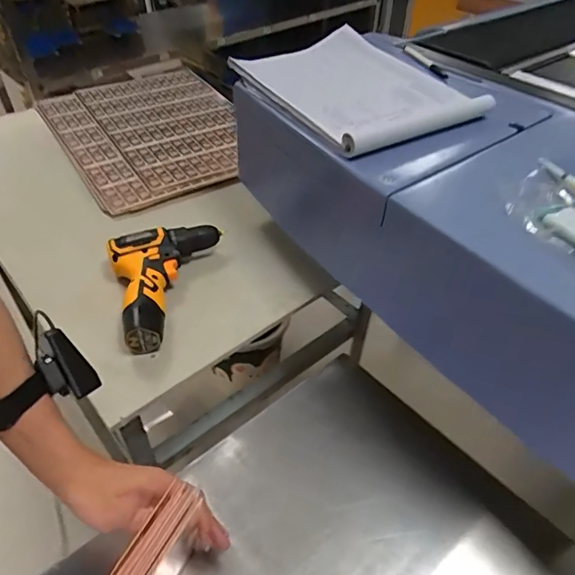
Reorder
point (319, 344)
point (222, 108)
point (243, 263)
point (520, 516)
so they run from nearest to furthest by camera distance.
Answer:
point (520, 516) < point (243, 263) < point (319, 344) < point (222, 108)

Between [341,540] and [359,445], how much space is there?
11.6 centimetres

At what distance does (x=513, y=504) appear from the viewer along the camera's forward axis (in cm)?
53.9

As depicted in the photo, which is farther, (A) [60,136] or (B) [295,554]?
(A) [60,136]

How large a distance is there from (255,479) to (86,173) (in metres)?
0.63

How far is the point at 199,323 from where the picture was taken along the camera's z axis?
2.136ft

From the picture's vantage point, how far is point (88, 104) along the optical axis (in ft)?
3.52

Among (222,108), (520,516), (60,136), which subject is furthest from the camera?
(222,108)

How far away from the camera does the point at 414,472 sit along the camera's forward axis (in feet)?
1.84

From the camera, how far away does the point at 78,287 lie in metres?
0.77

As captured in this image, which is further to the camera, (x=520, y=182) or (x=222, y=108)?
(x=222, y=108)

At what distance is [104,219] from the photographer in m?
0.79

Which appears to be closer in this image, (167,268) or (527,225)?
(527,225)

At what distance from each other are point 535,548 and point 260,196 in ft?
1.79

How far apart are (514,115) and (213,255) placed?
0.46 metres

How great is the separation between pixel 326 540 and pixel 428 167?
416 millimetres

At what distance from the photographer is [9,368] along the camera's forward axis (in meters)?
0.41

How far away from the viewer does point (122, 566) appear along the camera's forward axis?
33.9 cm

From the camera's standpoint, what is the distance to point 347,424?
0.62 meters

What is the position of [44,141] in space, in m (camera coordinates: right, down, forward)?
(-0.490, -0.295, 0.963)

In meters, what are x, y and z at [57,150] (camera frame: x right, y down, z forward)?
(-0.452, -0.268, 0.936)

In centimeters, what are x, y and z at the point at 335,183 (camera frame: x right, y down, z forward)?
(5.3, -11.3, 51.9)

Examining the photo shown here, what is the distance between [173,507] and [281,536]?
192 mm
